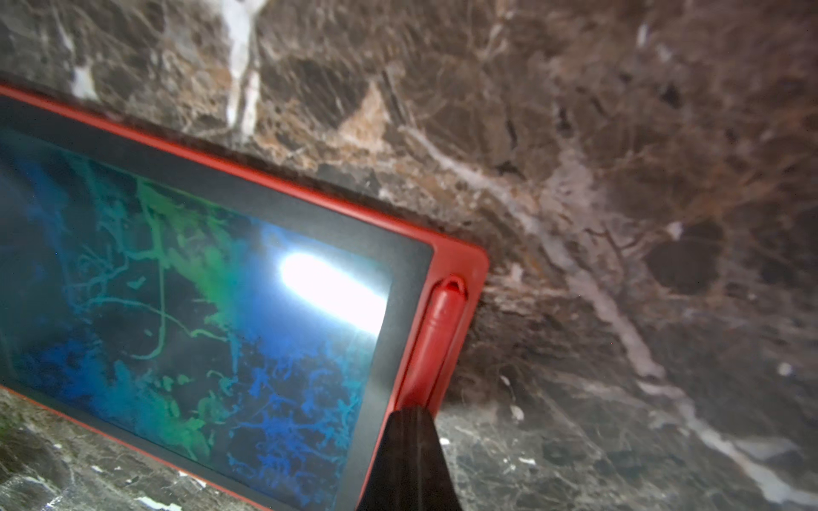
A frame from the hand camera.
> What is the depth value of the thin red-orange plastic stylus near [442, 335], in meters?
0.084 meters
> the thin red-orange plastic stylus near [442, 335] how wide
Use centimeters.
1.1 centimeters
